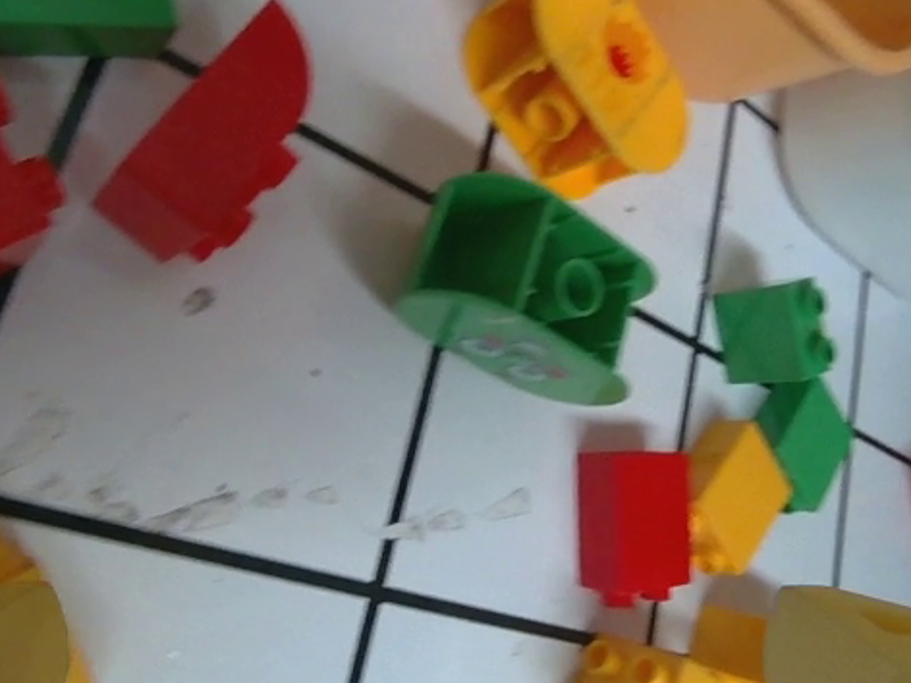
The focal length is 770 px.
Q1. With pixel x increasing to the right, is the red lego located at column 182, row 193's x-coordinate minus the image centre's x positive or negative?
A1. negative

Q2. Of the red lego located at column 182, row 193 or the yellow lego located at column 572, row 78, which one would someone be wrong to call the one on the right in this photo?
A2. the red lego

Q3. If a tool sits on the left side of the yellow lego located at column 572, row 78 in the camera's view and pushes it sideways, will the yellow lego located at column 572, row 78 move away from the gripper?
A3. yes

